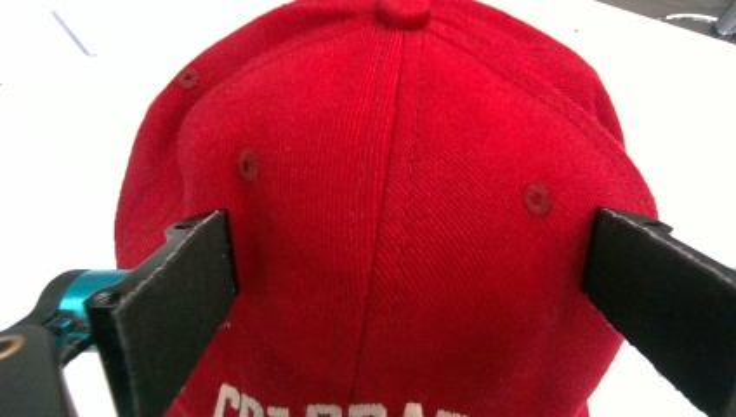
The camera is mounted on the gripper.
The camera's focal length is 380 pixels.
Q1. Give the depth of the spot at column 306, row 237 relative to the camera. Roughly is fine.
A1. The camera is 81 millimetres from the spot at column 306, row 237.

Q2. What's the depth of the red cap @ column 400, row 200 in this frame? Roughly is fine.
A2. Around 79 millimetres.

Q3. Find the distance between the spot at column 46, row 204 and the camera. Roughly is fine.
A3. It's about 198 millimetres away.

